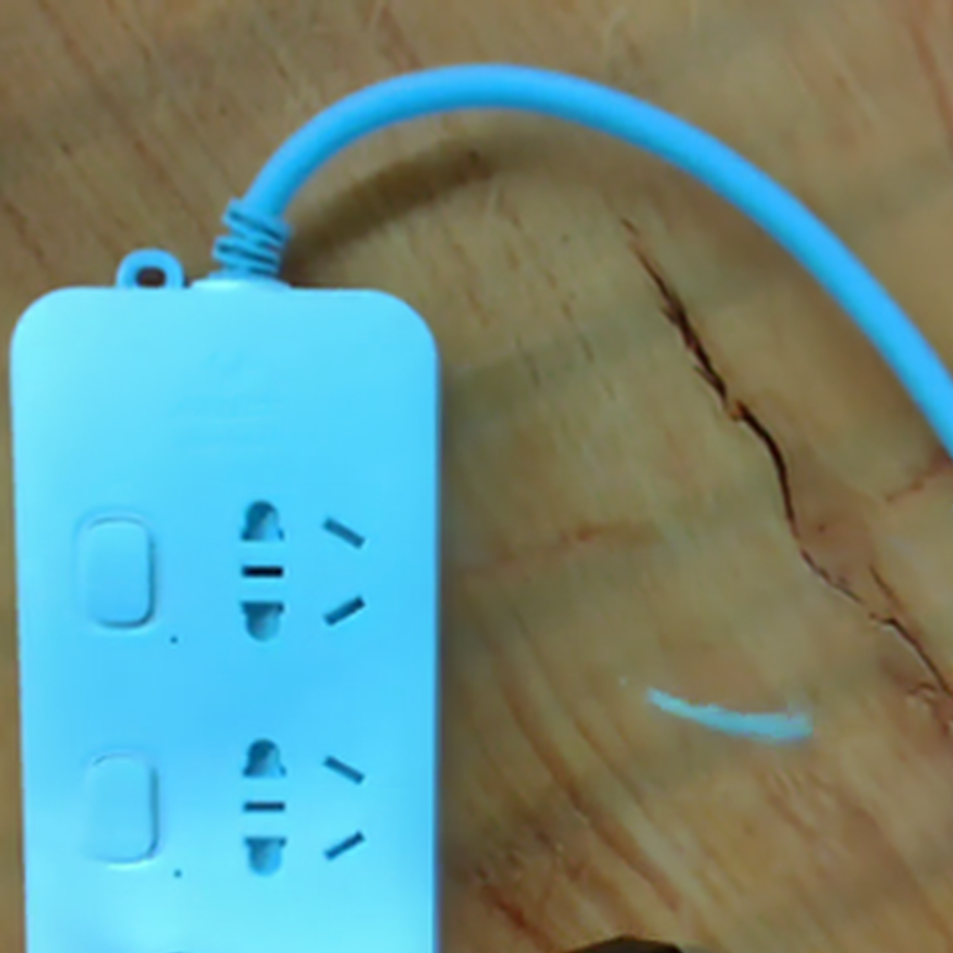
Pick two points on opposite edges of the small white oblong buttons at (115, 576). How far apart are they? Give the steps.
Real span ≈ 1.9 cm
Endpoints: (115, 519), (115, 627)
Apparent span = 627 - 519 = 108 px
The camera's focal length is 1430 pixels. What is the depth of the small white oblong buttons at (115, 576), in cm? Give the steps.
Depth = focal length · real span / apparent span = 1430 · 1.9 / 108 = 25.2 cm
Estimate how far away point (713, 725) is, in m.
0.282
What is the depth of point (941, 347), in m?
0.272
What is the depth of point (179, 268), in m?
0.268
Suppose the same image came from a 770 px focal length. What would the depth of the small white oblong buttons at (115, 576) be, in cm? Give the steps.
Depth = focal length · real span / apparent span = 770 · 1.9 / 108 = 13.5 cm
